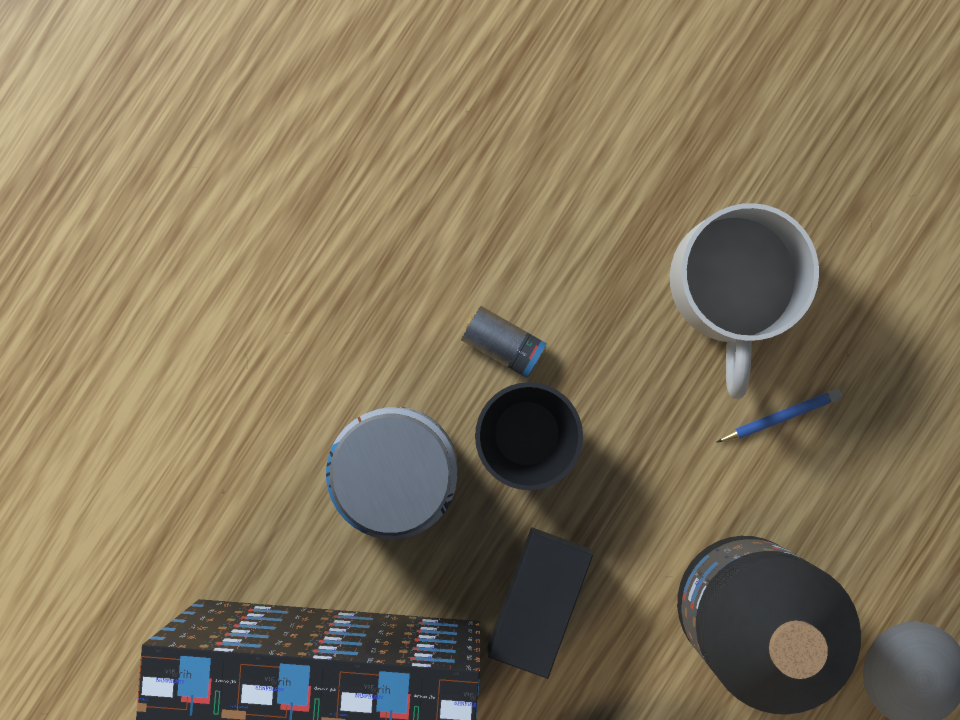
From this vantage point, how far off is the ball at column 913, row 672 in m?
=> Seen from the camera, the ball at column 913, row 672 lies at a depth of 1.73 m.
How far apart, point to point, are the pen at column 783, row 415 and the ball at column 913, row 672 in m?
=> distance from the pen at column 783, row 415 to the ball at column 913, row 672 is roughly 0.19 m
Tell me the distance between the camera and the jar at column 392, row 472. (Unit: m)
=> Relative to the camera, the jar at column 392, row 472 sits at a depth of 1.69 m.
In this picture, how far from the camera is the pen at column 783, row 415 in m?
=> From the viewpoint of this photo, the pen at column 783, row 415 is 1.79 m away.
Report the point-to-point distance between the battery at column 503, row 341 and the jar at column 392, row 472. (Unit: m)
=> The jar at column 392, row 472 lies at a distance from the battery at column 503, row 341 of about 0.13 m.
